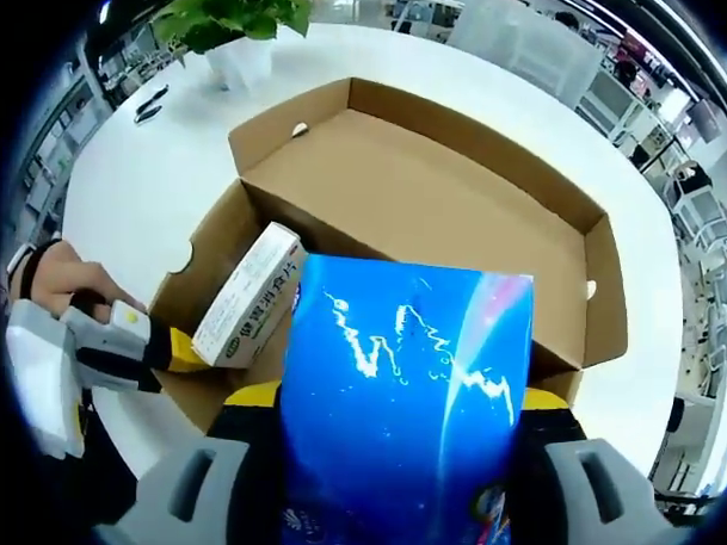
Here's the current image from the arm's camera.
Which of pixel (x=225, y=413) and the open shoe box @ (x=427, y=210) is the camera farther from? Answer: It's the open shoe box @ (x=427, y=210).
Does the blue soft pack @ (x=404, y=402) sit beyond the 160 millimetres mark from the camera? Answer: No
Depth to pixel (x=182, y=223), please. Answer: It's 267 millimetres away.
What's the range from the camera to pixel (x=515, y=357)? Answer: Pixel (x=515, y=357) sits about 71 millimetres away.
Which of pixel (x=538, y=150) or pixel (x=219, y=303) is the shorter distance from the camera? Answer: Pixel (x=219, y=303) is closer.
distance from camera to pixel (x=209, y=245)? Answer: The depth is 170 millimetres.
